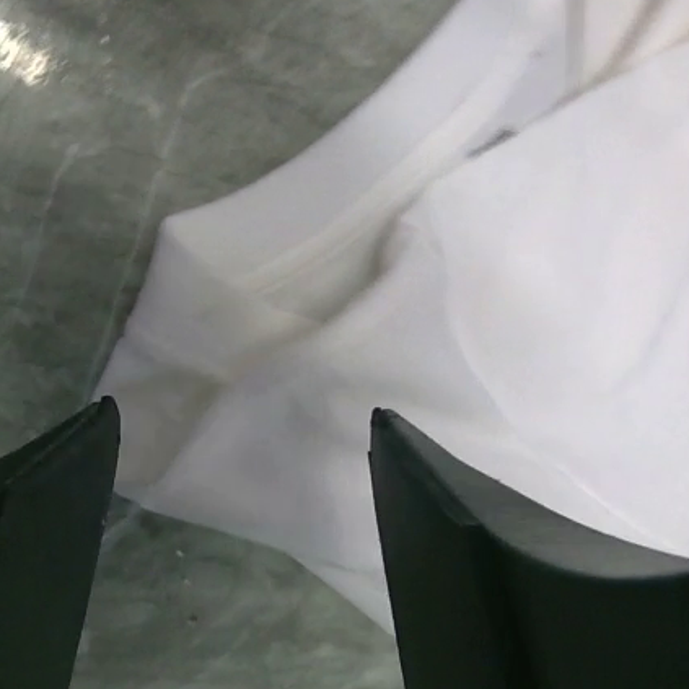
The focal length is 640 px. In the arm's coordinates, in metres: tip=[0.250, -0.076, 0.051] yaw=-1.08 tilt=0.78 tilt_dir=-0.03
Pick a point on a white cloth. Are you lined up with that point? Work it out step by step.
White cloth: pixel (566, 298)
Going straight down, the gripper lands at: (193, 381)
Offset right in the picture ≈ 0.138 m
Offset up in the picture ≈ 0.016 m
Picture right, in the arm's axes = (cos(yaw), sin(yaw)) = (cos(-1.08), sin(-1.08)) = (0.471, -0.882)
Picture up, in the arm's axes = (-sin(yaw), cos(yaw)) = (0.882, 0.471)
Move = offset right · picture right + offset up · picture up = 0.138 · (0.471, -0.882) + 0.016 · (0.882, 0.471) = (0.079, -0.114) m
Target = tip + move = (0.250, -0.076) + (0.079, -0.114) = (0.329, -0.190) m
Length of the move = √(0.079² + (-0.114)²) = 0.139 m
Lined up (within 0.02 m)? 0.139 ≥ 0.02, so no
